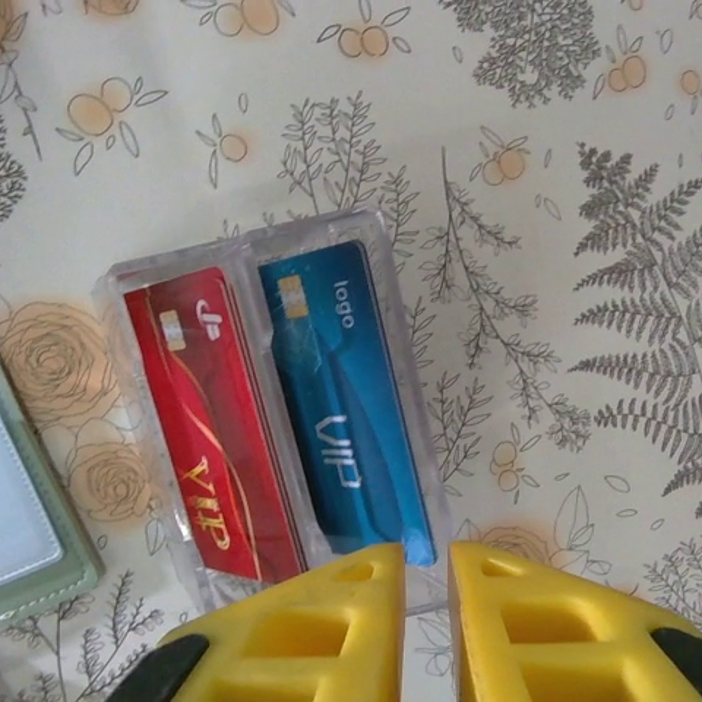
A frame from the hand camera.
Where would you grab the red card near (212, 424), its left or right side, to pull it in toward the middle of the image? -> Right.
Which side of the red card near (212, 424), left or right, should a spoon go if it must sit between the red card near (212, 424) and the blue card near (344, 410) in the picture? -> Right.
